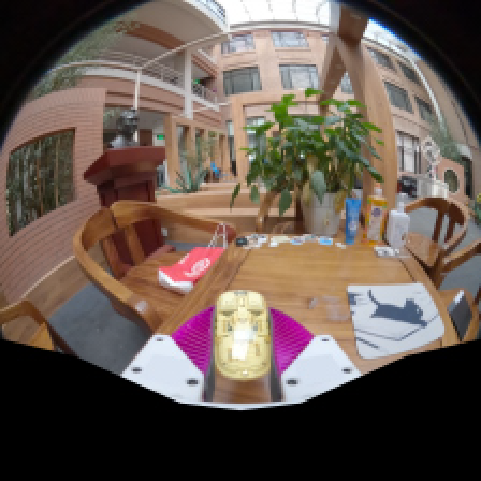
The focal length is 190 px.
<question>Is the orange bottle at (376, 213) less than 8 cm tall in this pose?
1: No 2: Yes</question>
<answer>1: No</answer>
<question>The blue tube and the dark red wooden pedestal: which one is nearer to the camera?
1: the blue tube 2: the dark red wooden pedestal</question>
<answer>1: the blue tube</answer>
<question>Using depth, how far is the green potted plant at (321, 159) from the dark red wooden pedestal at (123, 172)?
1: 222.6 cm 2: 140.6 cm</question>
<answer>2: 140.6 cm</answer>
